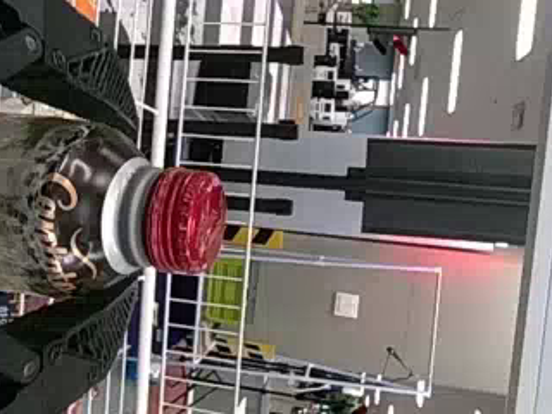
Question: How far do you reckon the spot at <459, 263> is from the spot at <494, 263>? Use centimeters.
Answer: Roughly 16.3 centimeters in a straight line.

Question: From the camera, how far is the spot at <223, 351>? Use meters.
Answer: It's 2.098 meters away.

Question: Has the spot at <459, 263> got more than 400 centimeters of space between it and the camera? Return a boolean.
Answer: False

